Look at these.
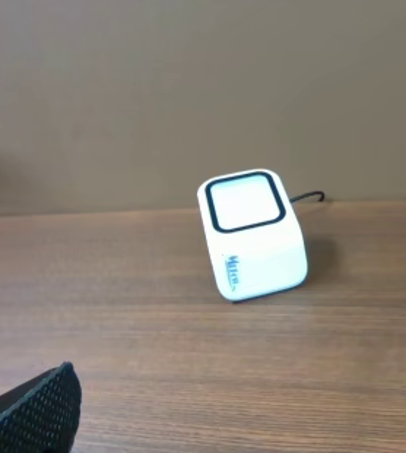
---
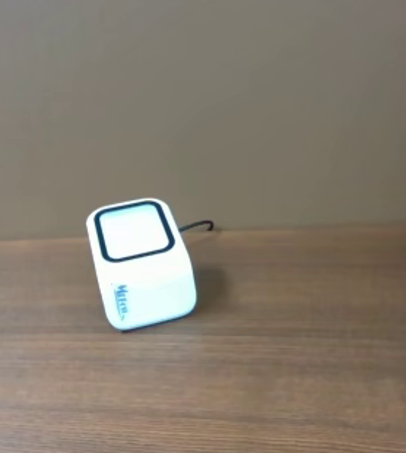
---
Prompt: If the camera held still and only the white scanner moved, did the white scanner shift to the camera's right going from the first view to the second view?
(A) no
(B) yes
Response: (A)

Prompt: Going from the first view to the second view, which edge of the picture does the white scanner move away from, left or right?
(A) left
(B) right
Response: (B)

